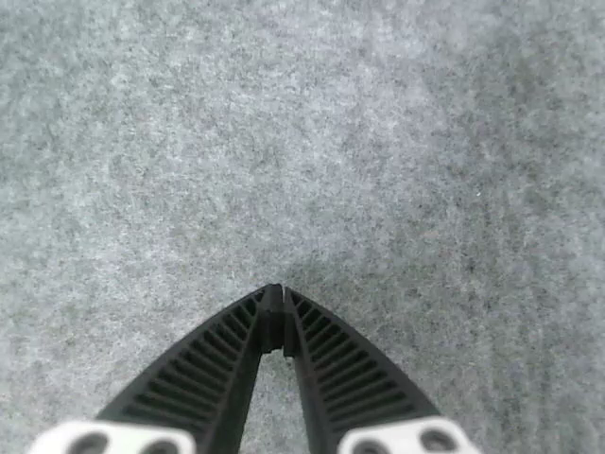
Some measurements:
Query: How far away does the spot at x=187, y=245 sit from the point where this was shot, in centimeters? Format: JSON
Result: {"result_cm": 14.3}
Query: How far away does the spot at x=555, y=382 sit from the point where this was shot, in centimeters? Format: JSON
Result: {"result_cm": 13.5}
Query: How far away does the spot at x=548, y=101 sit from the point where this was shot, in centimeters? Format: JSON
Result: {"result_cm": 14.5}
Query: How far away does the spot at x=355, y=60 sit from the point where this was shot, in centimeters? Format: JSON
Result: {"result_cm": 14.9}
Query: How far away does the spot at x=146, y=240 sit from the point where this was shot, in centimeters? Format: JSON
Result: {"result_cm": 14.3}
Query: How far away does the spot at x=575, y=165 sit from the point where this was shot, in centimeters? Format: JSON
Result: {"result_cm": 14.3}
